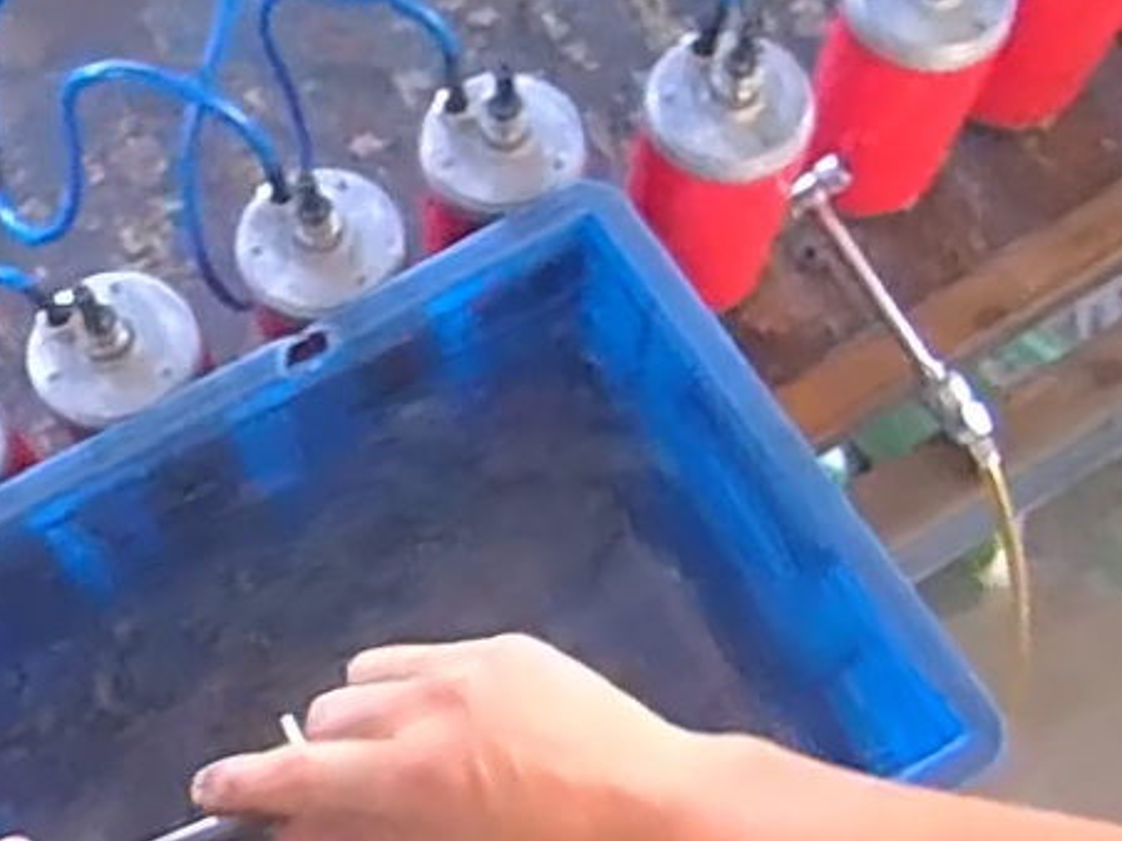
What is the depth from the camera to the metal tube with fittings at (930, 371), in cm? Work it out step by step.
Edge pixels: (805, 170), (982, 465)
Actual size across the view ~ 17.6 cm
Size in the image = sqrt((982 - 805)**2 + (465 - 170)**2) = 344 px
Focal length ~ 1390 px
Depth = focal length * actual size / size in the image = 1390 * 17.6 / 344 = 71.1 cm
